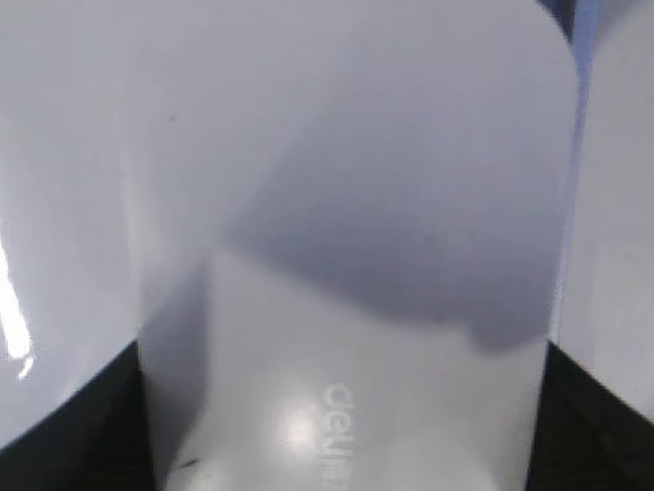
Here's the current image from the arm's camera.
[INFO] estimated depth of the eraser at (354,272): 98 millimeters
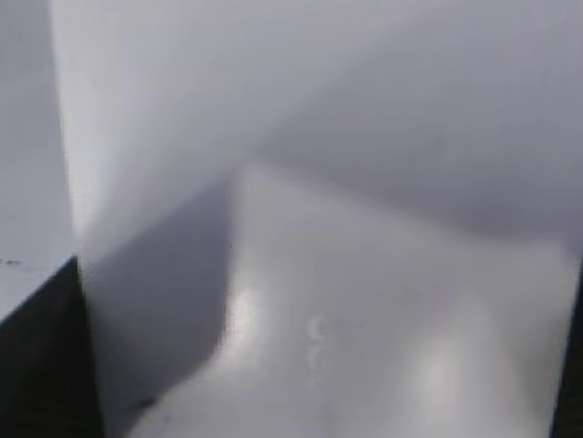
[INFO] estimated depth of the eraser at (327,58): 92 millimeters
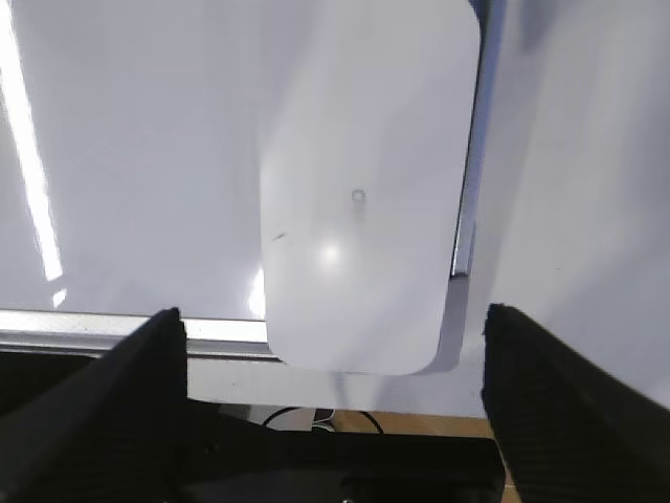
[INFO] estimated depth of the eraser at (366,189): 159 millimeters
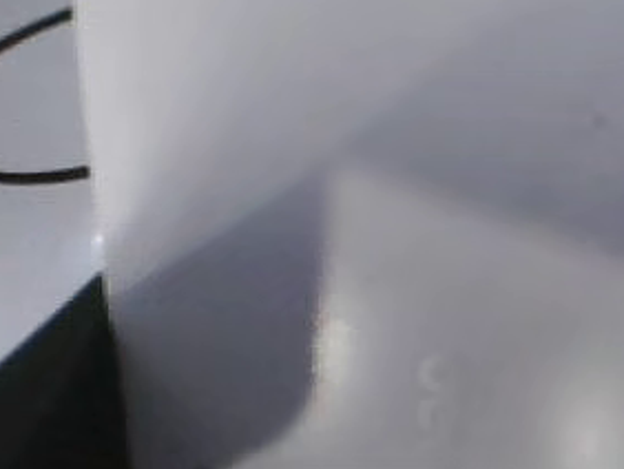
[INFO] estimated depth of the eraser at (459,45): 92 millimeters
